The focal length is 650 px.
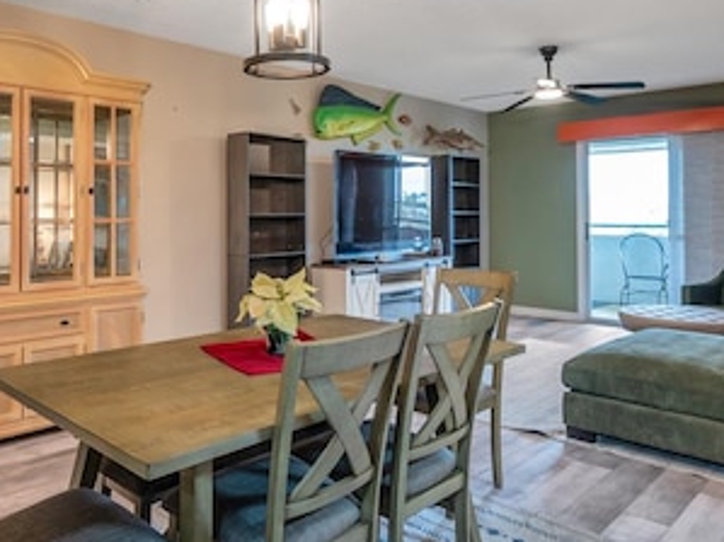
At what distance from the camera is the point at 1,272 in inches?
130

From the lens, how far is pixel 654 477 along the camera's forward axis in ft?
10.5

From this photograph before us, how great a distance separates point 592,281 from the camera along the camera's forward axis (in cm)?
742

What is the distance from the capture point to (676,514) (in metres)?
2.85

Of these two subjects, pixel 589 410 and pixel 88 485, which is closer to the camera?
pixel 88 485

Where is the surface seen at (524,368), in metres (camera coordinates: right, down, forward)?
(1.18, 0.70, 5.11)

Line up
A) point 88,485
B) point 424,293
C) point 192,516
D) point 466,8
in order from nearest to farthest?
point 192,516 → point 88,485 → point 466,8 → point 424,293

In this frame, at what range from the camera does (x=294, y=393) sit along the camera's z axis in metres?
1.46

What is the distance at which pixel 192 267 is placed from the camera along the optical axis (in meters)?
4.63

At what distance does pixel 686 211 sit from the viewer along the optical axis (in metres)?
6.69

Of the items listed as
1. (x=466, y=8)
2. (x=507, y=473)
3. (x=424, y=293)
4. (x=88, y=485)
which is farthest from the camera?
(x=424, y=293)

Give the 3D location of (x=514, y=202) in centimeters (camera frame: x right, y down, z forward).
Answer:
(169, -82, 759)

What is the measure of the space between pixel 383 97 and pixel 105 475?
4844mm

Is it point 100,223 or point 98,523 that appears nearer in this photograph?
point 98,523

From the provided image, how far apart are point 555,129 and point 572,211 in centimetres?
92

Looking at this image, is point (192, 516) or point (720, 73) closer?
point (192, 516)

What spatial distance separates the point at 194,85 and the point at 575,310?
4.75m

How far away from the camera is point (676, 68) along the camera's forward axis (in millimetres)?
5656

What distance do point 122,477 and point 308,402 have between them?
731mm

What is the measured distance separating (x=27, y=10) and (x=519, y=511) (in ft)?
12.2

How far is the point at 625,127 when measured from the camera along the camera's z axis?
6.72 metres

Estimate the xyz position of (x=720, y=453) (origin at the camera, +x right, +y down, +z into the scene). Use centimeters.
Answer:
(159, 80, 320)

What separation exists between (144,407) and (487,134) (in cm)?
662
